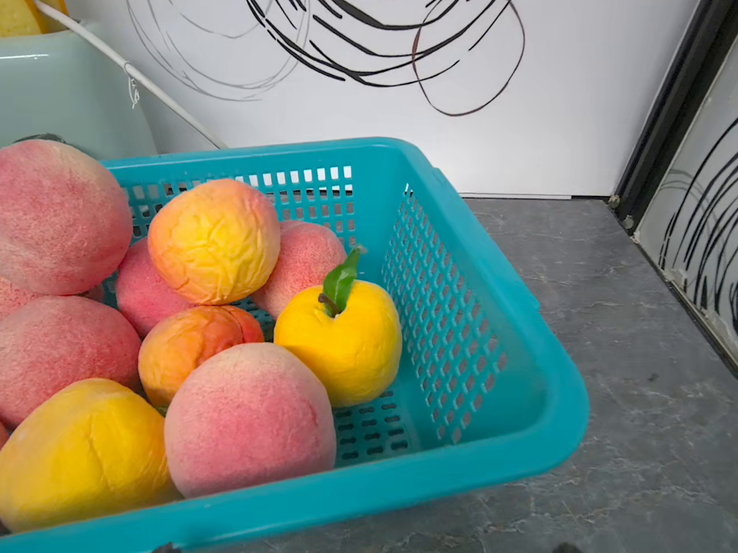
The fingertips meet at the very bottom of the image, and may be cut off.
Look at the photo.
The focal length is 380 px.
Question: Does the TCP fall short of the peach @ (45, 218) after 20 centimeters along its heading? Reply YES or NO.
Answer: NO

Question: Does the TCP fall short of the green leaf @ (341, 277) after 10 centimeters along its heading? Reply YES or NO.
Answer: YES

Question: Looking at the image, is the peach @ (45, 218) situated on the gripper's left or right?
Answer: My answer: left.

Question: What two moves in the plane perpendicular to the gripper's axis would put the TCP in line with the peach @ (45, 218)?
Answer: It's 0.169 meters to the left and 0.038 meters up in the gripper's frame.

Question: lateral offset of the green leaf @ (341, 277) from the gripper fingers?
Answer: It's 0.017 meters to the left.

